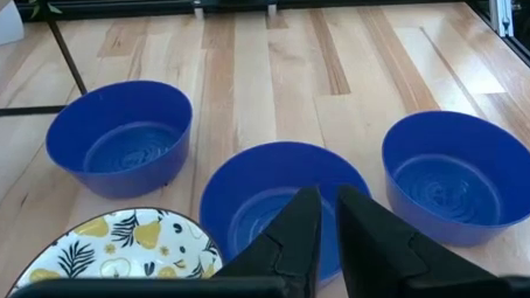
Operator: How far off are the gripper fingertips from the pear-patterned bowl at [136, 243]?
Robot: 20.2 cm
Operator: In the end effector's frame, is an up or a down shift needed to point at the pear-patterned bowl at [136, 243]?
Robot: down
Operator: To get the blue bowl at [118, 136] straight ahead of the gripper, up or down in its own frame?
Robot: down
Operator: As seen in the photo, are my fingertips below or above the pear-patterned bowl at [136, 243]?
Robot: above
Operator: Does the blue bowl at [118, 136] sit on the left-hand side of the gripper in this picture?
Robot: yes
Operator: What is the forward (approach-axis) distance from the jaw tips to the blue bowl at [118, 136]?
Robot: 26.7 cm
